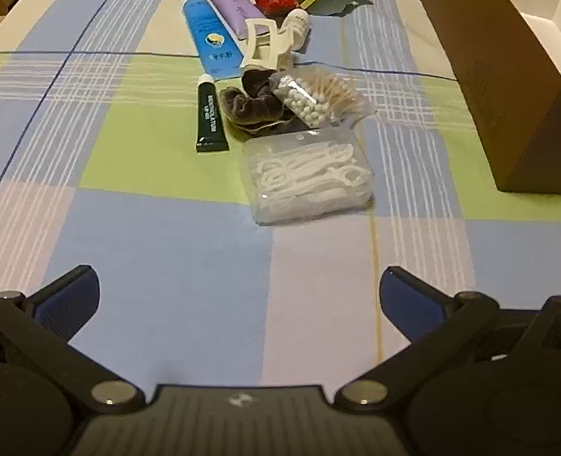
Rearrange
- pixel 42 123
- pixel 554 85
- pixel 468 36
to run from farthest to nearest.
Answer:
pixel 468 36 > pixel 42 123 > pixel 554 85

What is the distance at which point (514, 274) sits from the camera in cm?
29.1

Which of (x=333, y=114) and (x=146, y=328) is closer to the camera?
(x=146, y=328)

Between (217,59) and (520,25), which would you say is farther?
(217,59)

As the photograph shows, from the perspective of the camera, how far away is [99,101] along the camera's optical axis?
0.351 metres

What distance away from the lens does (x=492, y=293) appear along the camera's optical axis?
0.282m

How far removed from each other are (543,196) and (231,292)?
0.282m

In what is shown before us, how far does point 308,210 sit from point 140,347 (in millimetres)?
143

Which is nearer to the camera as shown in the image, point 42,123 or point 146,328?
point 146,328

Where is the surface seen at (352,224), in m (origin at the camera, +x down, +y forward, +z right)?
(-0.002, 0.305, 0.052)

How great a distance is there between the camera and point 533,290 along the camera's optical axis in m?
0.285

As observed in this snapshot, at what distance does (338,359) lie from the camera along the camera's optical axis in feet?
0.829

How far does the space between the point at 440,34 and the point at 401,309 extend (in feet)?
1.414

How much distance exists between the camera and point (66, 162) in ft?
1.022

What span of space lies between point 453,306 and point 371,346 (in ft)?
0.559

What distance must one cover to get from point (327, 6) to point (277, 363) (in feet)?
1.313

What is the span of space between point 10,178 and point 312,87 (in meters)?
0.257

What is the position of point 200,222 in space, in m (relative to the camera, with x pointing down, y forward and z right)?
(-0.003, 0.295, -0.056)

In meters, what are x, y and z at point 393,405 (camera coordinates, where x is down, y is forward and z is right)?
(0.029, 0.063, 0.018)

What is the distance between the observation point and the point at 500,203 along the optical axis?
0.326 metres

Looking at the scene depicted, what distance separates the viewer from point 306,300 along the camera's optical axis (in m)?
0.272

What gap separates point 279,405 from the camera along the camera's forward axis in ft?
0.203

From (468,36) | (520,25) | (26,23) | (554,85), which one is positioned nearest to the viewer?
(554,85)
